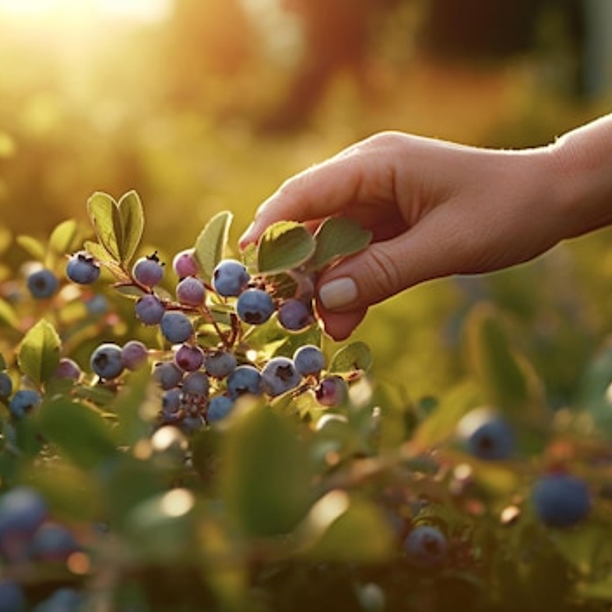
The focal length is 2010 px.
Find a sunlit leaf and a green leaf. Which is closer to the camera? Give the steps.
Sunlit leaf: pixel (211, 243), depth: about 84.6 cm
Green leaf: pixel (265, 473), depth: about 55.1 cm
Depths: 55.1 < 84.6
Answer: green leaf
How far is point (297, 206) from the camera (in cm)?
102.1
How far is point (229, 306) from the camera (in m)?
0.835
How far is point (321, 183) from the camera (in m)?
1.032
